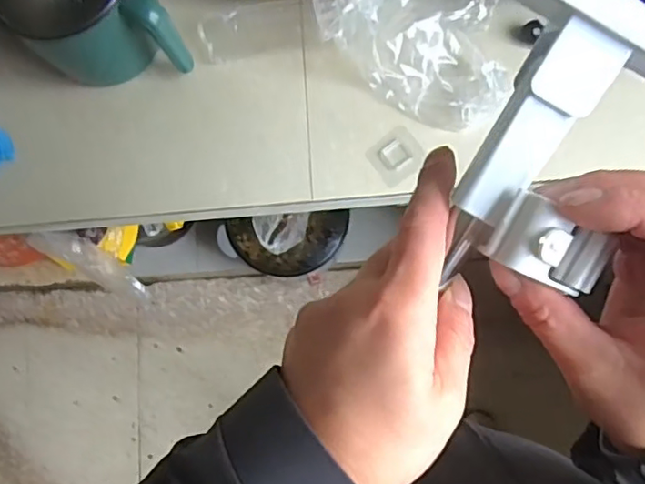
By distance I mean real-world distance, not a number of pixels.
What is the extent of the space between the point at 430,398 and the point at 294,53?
1.902ft

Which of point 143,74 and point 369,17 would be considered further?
point 143,74

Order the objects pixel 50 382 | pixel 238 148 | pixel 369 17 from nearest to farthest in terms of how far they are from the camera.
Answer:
pixel 369 17 < pixel 238 148 < pixel 50 382

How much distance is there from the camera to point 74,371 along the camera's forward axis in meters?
1.396

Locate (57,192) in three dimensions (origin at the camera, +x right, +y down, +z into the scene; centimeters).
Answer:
(-32.7, -5.9, 72.0)

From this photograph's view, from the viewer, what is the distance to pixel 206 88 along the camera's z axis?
719 mm

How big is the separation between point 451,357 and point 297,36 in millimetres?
572

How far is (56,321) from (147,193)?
91.3cm

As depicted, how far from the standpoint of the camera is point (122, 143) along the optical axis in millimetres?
730

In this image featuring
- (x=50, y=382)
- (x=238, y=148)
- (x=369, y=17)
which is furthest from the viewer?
(x=50, y=382)

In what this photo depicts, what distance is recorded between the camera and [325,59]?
2.360 ft

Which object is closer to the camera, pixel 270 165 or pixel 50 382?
pixel 270 165

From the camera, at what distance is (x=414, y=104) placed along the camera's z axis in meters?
0.694

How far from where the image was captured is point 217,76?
28.33 inches

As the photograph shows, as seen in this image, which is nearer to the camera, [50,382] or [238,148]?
[238,148]

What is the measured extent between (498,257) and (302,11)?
0.570 meters

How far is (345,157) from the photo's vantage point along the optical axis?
68.5 centimetres

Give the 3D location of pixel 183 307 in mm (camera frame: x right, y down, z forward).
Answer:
(-343, 164, 1405)

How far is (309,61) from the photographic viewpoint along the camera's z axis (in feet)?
2.370

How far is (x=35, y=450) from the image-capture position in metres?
1.351

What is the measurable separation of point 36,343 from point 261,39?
1.061 metres

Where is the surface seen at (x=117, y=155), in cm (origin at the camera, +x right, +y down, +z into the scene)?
(-25.3, -10.4, 72.8)

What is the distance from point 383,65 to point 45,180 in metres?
0.426
